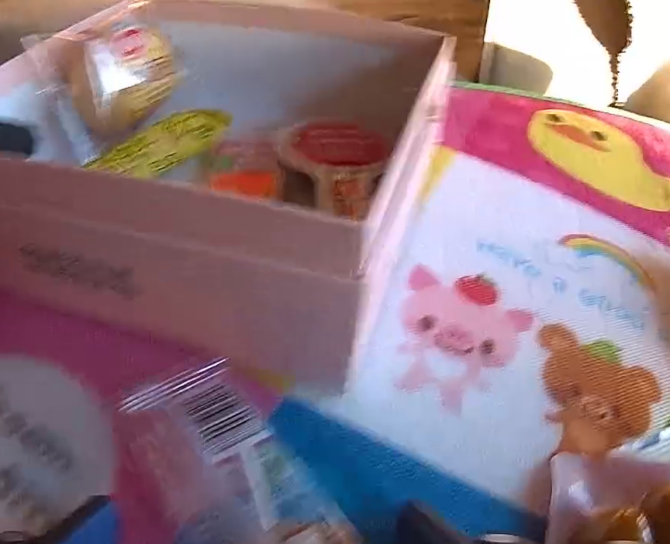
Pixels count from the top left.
Please tell me the depth of pixel <174, 239> as seen from the camera. Report lengths in inches. Answer: 6.7
Let me know the depth of pixel <326, 270>. Report lengths in inches. Answer: 6.4
Pixel <533, 149> or pixel <448, 340>, which one's closer? Answer: pixel <448, 340>
Let me know the depth of pixel <518, 153>. Report lengths in inches. Answer: 13.6
Estimate depth: pixel <348, 253>. Report lengths in inches. Answer: 6.2
Please tell me the depth of pixel <539, 204> as seen from the camera. Report lengths in inches. Answer: 11.9
